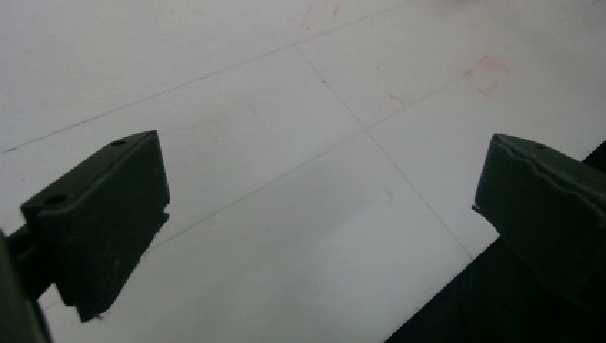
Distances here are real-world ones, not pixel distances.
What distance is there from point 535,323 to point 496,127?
140 millimetres

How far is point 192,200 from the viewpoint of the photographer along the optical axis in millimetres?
179

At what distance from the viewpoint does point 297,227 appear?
0.597 ft

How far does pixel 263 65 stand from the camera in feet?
0.763

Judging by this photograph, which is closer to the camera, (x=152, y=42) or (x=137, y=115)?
(x=137, y=115)

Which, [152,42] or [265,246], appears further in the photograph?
[152,42]

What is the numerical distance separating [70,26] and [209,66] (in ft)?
0.337

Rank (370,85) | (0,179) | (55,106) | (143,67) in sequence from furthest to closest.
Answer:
(370,85) → (143,67) → (55,106) → (0,179)

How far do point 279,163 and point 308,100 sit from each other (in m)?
0.056

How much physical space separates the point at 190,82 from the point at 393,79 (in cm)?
15.4

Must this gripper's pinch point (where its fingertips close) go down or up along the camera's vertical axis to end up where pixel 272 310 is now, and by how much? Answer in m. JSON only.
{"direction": "down", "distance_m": 0.077}

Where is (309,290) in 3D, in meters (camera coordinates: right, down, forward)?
(0.003, 0.064, 0.167)

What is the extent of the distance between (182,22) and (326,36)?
11.5cm

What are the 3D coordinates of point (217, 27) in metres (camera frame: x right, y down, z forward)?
(-0.067, -0.113, 0.242)

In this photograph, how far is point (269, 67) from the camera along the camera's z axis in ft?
0.762

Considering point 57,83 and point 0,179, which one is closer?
point 0,179

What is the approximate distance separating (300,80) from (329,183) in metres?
0.084

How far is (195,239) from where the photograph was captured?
170 millimetres

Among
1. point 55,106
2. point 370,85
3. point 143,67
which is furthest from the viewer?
point 370,85

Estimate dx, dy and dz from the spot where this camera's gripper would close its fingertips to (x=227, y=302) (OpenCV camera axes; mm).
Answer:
(-43, 72, 51)

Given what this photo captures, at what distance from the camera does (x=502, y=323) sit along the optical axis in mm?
173

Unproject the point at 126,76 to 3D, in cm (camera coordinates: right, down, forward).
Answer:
(-12.0, -6.5, 21.0)

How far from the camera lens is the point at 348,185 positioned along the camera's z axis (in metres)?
0.199

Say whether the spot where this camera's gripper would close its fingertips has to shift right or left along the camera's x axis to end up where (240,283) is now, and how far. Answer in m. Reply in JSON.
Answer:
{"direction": "left", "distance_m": 0.038}

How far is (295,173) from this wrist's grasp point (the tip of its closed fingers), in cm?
9.0

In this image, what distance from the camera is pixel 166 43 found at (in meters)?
0.227

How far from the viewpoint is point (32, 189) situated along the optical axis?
0.550 ft
